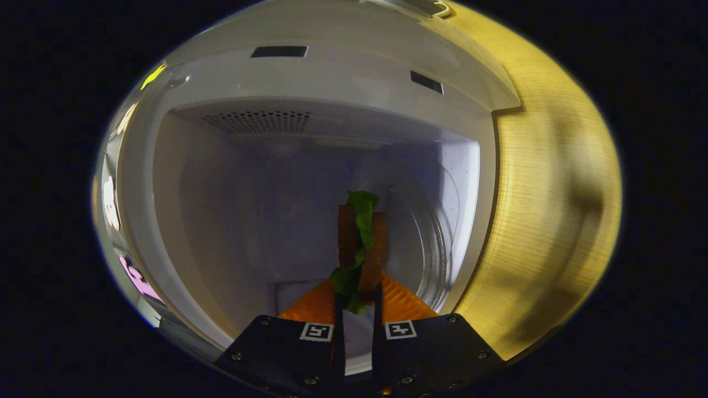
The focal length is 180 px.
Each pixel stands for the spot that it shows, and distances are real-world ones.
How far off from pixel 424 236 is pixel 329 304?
0.104 metres

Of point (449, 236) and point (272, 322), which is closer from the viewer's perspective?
point (272, 322)

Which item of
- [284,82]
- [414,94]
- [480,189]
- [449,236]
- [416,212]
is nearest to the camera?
[284,82]

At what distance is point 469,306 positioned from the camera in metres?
0.136

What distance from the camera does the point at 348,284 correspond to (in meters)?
0.112

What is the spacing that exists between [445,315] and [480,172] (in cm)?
10.5

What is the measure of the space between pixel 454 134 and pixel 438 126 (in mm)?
18

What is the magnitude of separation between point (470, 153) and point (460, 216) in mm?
54

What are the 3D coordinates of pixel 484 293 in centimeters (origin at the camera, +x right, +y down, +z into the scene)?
(13.5, 10.8, 12.4)

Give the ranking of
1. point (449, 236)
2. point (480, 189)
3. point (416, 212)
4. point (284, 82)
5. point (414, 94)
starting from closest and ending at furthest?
point (284, 82)
point (414, 94)
point (480, 189)
point (449, 236)
point (416, 212)

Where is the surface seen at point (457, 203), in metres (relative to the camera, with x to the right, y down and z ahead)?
(0.078, 0.001, 0.121)

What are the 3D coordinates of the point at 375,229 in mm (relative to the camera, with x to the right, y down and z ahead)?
(15, 23, 136)

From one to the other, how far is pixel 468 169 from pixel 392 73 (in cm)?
8.9

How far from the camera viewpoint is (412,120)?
0.080m

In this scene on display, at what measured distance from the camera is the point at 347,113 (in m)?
0.079

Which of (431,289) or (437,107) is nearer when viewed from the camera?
(437,107)

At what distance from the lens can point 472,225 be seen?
0.357 feet

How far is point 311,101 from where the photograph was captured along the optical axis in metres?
0.061

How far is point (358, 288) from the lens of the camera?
110 mm

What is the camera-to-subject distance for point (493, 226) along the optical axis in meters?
0.128

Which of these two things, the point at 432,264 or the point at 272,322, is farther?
the point at 432,264

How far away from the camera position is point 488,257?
13.0cm

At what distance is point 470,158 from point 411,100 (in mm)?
66
